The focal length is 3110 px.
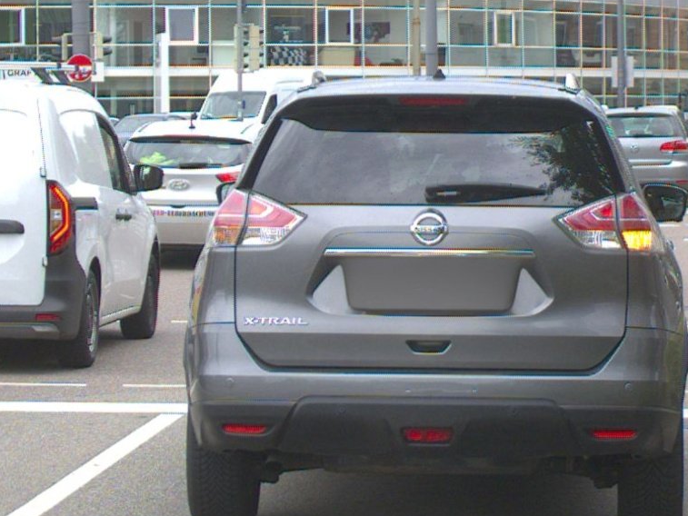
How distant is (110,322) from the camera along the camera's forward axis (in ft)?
61.8

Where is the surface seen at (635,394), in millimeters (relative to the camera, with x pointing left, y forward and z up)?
(-972, 10407, -453)

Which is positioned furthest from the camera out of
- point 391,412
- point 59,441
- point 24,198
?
point 24,198

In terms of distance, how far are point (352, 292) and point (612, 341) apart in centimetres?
88

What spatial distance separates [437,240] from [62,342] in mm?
8008

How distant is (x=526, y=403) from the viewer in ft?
33.9

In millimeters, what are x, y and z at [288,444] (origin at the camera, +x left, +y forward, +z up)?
(186, 10440, -618)

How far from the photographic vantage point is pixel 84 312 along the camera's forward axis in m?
18.0

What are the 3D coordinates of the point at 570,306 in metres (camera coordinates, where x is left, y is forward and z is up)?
(-0.76, 10.43, -0.16)

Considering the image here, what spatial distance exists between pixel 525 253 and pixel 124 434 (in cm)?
511

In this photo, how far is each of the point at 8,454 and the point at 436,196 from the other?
4.28 metres

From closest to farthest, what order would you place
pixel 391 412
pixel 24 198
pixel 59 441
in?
pixel 391 412 → pixel 59 441 → pixel 24 198

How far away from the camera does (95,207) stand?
18.3 m

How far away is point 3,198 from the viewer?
18019 mm

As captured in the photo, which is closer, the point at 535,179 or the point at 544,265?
the point at 544,265

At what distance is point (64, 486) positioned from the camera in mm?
12977

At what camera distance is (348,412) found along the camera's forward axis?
410 inches

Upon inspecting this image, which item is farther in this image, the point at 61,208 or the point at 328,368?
the point at 61,208

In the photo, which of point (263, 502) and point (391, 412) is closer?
point (391, 412)

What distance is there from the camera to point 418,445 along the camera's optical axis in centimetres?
1041

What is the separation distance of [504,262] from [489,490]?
3.08ft

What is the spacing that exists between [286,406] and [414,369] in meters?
0.46

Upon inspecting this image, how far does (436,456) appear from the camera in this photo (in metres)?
10.5
